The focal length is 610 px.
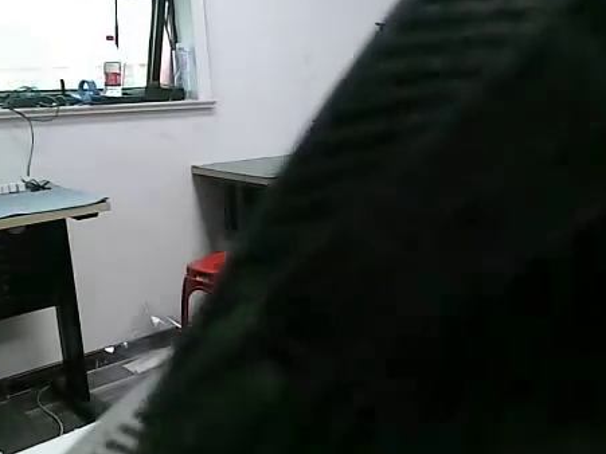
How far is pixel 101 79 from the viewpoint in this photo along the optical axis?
2.133m

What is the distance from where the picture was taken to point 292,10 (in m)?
2.573

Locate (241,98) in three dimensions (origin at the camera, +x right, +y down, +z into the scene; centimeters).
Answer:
(-25.3, -52.5, 247.4)

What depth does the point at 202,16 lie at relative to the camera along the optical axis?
7.490 ft

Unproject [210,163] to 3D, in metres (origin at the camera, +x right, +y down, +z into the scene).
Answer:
(-0.370, -0.254, 2.419)

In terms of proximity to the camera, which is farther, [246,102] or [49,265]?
[246,102]

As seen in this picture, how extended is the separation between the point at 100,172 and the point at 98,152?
71 millimetres

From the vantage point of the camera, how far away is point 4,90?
1909 millimetres

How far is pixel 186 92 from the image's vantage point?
2353 millimetres

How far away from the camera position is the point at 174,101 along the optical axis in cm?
228.6

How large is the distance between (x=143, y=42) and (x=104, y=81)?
0.217 meters

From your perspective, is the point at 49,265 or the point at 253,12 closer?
the point at 49,265

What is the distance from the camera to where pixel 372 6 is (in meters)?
2.875

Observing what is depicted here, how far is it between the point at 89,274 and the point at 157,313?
0.322m

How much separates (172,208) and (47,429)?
917 mm

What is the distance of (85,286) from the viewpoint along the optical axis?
214.5cm

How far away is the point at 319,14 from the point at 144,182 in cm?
110.6

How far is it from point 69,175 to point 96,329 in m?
0.560

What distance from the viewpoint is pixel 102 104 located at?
2.127 m

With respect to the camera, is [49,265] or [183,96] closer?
[49,265]

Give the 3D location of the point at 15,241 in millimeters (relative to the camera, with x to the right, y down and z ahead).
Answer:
(-765, 37, 1628)
